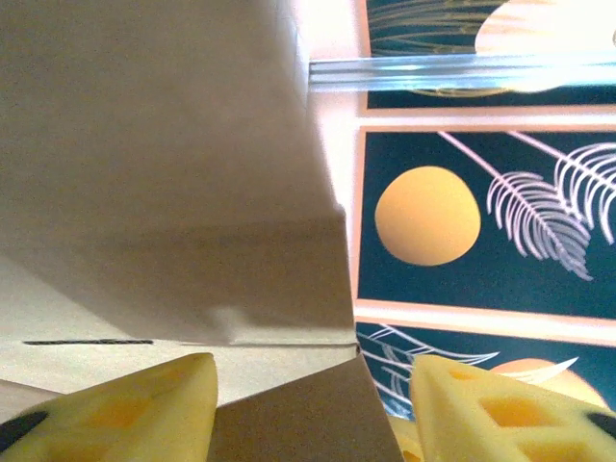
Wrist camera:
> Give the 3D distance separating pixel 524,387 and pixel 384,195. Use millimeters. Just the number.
638
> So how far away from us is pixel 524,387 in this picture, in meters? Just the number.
0.072
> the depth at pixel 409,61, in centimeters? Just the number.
65.9
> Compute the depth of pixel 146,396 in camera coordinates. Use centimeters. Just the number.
7.1
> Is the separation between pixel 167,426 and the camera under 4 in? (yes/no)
Yes
